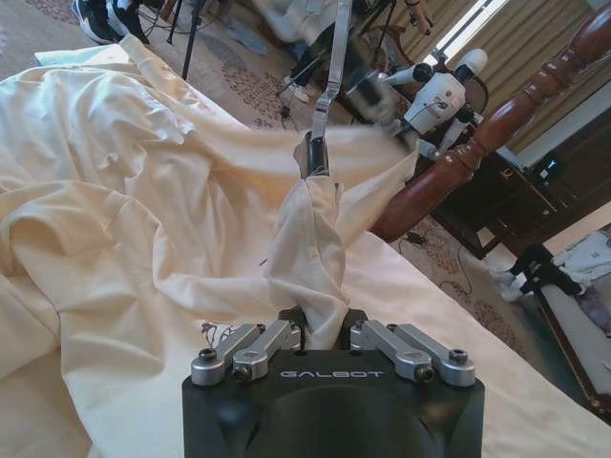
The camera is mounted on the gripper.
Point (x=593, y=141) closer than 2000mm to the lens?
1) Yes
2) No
2
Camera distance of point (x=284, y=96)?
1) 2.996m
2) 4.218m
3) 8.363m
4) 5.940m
1
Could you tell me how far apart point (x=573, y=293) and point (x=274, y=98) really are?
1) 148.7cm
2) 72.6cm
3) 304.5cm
3
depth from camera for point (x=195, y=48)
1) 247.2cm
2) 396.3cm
1
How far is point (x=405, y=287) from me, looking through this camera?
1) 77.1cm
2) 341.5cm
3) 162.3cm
1
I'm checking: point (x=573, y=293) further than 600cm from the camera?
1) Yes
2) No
2
